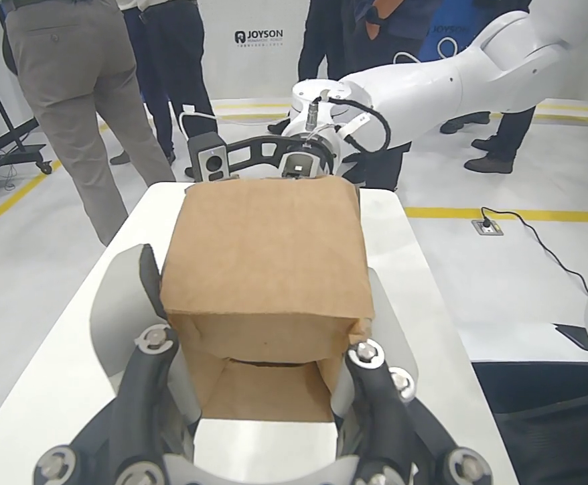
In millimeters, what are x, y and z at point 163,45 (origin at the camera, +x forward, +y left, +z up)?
(1484, 598, 910)

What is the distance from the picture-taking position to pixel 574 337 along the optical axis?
763 mm

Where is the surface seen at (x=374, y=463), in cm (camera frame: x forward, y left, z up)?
(6.2, -1.7, -4.5)

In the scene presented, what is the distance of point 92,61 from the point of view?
0.892 meters

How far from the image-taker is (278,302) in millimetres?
95

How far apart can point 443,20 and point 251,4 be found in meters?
1.515

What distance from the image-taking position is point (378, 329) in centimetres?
10.4

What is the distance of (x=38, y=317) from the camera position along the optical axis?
1.172 metres

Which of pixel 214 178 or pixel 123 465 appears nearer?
pixel 123 465

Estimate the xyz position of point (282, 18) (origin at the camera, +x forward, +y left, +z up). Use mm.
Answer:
(2662, 89, 1777)

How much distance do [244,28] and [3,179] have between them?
221.9cm

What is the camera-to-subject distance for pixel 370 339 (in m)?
0.100

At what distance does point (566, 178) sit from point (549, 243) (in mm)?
830

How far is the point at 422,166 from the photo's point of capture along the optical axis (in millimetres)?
2290

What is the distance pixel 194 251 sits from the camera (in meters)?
0.110

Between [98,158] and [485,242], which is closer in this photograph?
[98,158]

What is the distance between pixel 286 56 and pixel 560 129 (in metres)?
2.368

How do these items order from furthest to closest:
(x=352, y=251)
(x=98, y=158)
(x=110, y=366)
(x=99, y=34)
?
(x=98, y=158) → (x=99, y=34) → (x=352, y=251) → (x=110, y=366)

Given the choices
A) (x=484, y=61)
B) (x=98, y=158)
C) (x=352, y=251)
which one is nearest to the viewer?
(x=352, y=251)

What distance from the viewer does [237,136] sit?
2.679 meters

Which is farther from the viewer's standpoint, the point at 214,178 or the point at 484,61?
the point at 484,61

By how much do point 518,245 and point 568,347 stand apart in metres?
1.009

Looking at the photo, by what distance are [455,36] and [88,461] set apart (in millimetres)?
3460
